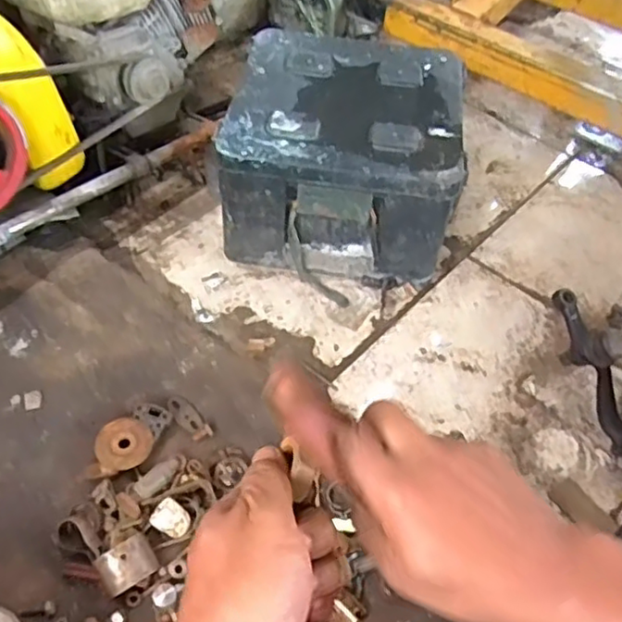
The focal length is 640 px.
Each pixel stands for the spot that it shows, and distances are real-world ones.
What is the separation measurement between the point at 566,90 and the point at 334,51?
1.451ft

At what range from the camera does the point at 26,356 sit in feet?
2.992

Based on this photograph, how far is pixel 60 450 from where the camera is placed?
840 millimetres

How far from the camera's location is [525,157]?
1272mm

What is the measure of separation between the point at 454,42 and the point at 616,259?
0.525m

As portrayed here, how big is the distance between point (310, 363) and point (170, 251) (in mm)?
317

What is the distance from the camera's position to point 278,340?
98.1 centimetres

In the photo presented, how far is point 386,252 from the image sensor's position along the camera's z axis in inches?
39.84

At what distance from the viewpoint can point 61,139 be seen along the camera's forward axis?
946 millimetres

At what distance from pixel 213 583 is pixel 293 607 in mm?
34

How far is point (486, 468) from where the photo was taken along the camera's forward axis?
31.8 cm

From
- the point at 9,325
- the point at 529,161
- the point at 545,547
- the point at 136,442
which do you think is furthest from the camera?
the point at 529,161

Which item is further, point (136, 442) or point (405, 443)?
point (136, 442)

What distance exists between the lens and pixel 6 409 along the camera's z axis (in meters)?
0.863

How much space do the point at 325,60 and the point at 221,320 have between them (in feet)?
1.492

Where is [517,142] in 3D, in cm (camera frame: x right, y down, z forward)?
(41.6, -34.0, 129.4)

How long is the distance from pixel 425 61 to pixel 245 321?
52.5 cm

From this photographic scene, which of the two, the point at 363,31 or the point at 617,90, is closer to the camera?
the point at 617,90

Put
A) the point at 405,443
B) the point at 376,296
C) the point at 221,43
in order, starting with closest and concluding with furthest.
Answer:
the point at 405,443 < the point at 376,296 < the point at 221,43

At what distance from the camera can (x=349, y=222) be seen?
0.990 meters

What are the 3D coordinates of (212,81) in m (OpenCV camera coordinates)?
(-0.206, -0.479, 1.348)

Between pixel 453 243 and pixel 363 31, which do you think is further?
pixel 363 31

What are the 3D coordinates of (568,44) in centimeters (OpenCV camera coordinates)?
(61.7, -63.7, 154.1)
